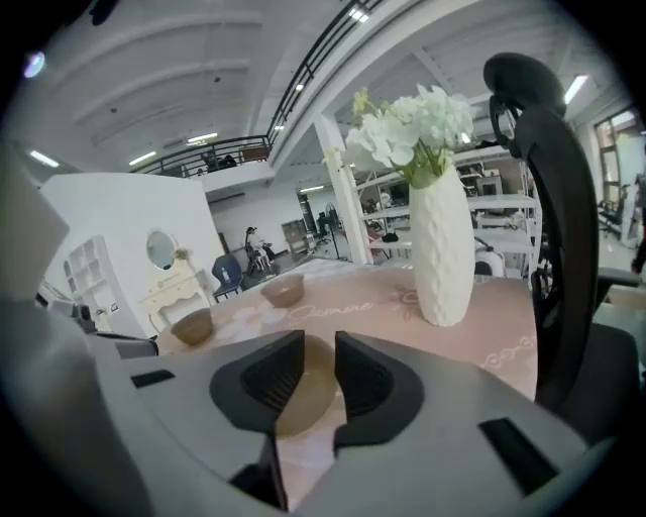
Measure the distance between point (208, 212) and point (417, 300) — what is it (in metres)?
2.722

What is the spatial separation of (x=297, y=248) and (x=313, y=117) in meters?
4.359

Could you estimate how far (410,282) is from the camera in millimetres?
293

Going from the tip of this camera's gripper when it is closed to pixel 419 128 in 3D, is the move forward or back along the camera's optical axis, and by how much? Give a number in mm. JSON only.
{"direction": "back", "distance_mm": 24}

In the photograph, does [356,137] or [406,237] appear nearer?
[356,137]

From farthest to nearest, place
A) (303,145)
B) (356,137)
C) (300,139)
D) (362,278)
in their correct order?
(303,145)
(300,139)
(362,278)
(356,137)

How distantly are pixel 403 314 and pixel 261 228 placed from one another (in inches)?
210.94

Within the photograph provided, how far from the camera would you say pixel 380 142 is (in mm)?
102

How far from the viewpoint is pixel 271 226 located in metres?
5.166

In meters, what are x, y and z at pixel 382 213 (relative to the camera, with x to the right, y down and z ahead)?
(0.845, -0.592, 1.984)

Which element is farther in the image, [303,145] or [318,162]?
[318,162]

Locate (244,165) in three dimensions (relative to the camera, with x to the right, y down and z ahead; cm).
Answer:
(-198.8, -238.9, 340.2)

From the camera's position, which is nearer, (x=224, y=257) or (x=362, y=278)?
(x=362, y=278)

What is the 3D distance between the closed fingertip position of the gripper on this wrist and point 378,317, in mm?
166

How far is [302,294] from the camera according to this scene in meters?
0.364

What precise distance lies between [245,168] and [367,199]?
579.9 cm

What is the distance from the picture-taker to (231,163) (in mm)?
3550

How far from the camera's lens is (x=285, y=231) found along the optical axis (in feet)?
17.812

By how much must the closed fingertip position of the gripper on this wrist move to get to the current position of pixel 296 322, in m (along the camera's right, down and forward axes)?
(-0.041, 0.077, 0.176)

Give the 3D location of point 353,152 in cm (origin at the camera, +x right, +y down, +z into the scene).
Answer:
(3.2, -10.0, 13.0)

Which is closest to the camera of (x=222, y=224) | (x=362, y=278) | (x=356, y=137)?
(x=356, y=137)

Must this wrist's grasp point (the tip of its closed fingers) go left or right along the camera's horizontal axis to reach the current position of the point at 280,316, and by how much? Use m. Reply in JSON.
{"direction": "left", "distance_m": 0.083}

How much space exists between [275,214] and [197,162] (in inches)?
116.43

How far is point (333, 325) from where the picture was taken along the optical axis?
0.805 feet

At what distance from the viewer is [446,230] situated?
0.128 meters

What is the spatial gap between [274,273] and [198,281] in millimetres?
1883

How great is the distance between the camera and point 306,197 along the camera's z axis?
6.056 m
